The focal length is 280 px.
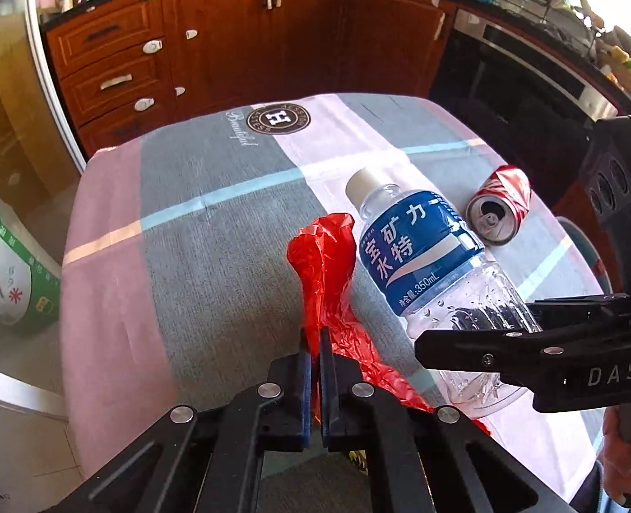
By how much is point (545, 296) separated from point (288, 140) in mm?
329

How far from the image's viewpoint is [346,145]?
29.9 centimetres

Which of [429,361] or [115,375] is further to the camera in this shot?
[115,375]

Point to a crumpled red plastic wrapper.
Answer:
[325,263]

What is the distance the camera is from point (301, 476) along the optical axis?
0.12m

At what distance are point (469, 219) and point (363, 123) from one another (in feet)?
0.63

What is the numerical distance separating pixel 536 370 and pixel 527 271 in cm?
22.4

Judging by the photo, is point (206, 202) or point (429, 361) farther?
point (206, 202)

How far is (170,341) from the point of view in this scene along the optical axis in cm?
16.1

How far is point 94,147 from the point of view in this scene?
762mm

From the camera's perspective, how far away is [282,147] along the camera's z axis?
0.28 m

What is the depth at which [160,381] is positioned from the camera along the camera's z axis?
0.475 ft

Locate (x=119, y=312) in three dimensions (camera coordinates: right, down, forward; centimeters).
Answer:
(-14.5, 4.0, 16.5)

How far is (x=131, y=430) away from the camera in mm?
122

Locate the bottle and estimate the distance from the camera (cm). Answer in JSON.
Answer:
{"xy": [415, 254], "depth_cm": 12.9}

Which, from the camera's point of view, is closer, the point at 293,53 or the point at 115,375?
the point at 115,375

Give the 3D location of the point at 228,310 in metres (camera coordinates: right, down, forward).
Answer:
(-0.059, 0.036, 0.179)

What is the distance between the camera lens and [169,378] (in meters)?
0.15

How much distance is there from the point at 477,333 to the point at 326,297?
72 millimetres
